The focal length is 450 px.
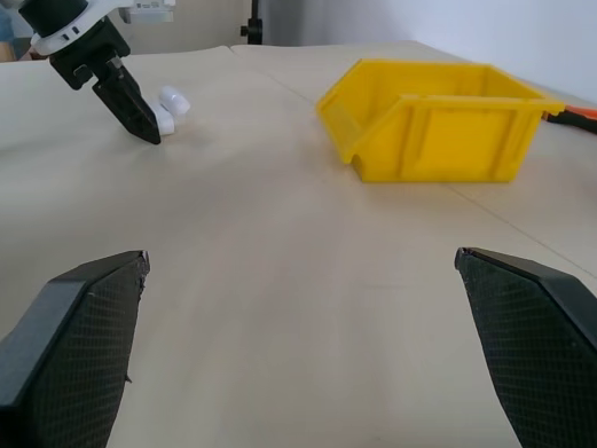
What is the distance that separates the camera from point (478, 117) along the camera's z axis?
14.77 inches

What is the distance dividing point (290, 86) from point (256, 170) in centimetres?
26.2

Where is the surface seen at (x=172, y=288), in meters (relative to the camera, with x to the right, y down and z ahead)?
(-0.073, 0.037, 0.260)

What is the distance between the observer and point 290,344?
0.232 metres

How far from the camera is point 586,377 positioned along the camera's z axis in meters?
0.063

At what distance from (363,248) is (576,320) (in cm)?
24.5

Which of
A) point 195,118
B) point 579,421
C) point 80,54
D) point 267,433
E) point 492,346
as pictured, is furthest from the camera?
point 195,118

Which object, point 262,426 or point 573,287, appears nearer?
point 573,287

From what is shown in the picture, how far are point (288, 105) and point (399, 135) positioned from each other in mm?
214

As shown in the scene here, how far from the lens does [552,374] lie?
0.069 m

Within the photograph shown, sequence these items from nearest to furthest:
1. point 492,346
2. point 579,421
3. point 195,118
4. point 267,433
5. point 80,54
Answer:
1. point 579,421
2. point 492,346
3. point 267,433
4. point 80,54
5. point 195,118

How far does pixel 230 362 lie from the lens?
218 mm

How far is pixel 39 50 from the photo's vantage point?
14.13 inches

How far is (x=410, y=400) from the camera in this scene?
0.683 feet

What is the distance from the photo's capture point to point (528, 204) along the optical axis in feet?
1.274

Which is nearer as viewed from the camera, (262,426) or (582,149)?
(262,426)

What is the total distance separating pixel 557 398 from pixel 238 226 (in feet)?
0.875

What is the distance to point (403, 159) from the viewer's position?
0.383 meters

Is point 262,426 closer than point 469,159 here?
Yes

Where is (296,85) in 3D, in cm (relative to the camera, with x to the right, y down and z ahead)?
(-0.3, -18.9, 62.7)

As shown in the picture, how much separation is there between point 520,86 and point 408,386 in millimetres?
322

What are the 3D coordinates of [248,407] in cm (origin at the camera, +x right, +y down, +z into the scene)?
(-2.2, 8.2, 19.8)
